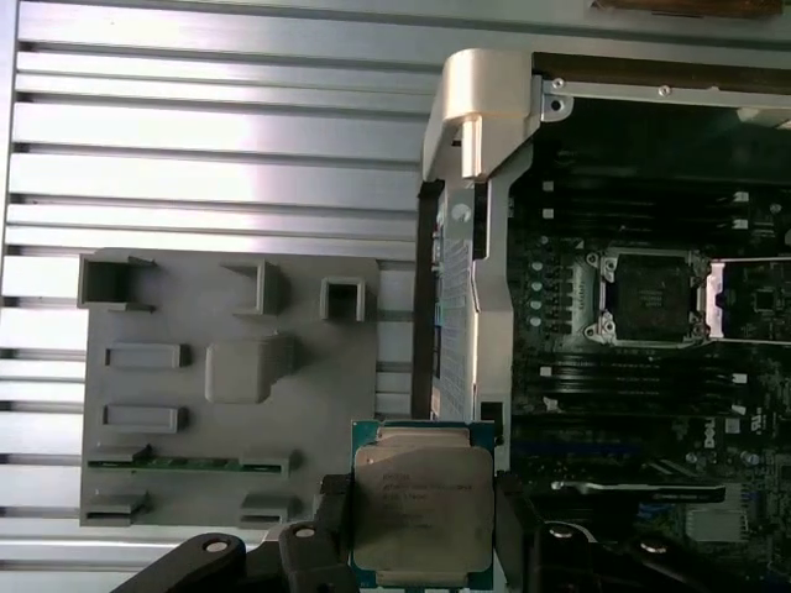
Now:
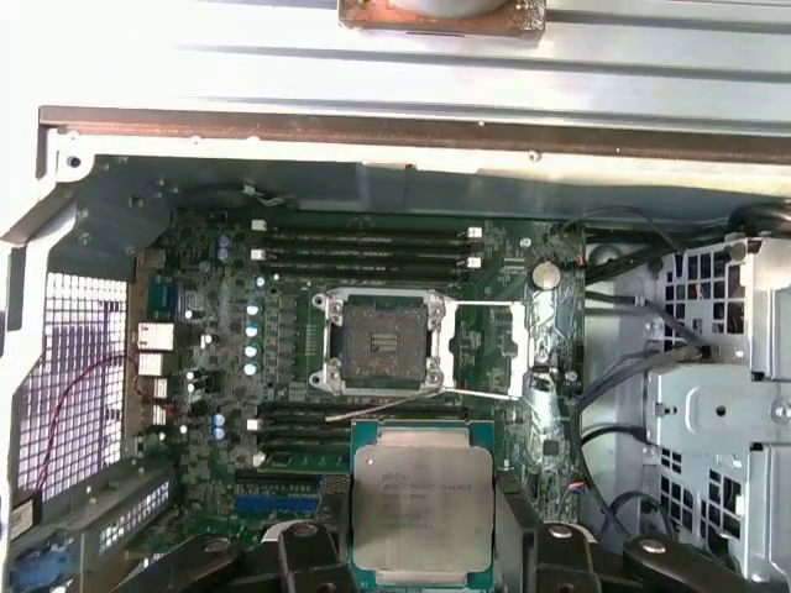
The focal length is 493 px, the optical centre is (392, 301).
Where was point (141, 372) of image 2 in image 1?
hidden
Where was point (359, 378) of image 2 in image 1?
[629, 331]
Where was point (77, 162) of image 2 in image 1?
[557, 105]
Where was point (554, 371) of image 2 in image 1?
out of view
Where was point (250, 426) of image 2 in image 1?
[541, 373]
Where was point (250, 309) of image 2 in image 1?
[535, 265]
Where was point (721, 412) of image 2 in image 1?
out of view
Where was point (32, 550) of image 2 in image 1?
hidden
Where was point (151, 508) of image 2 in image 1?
hidden
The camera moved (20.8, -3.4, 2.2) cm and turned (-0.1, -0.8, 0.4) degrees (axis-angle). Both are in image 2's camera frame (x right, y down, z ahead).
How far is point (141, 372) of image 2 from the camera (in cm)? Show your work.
Same point in image 1: hidden, so can't triangulate
Depth by eye: about 31.6 cm
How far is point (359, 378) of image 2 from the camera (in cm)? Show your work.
Same point in image 1: (629, 331)
Lens distortion: small
Corrected for the turn = (629, 331) rotated by (0.1, 0.8, -0.4) degrees = (638, 329)
Parallax in x = 638 - 359 = 279 px
Pixels from centre = 638 - 392 = 246 px
Depth = (focal length * move right - pixels from centre * move ahead) / parallax = (493 * 20.8 - 246 * 2.2) / 279 = (10254.4 - 541.2) / 279 = 9713.2 / 279 = 34.8 cm
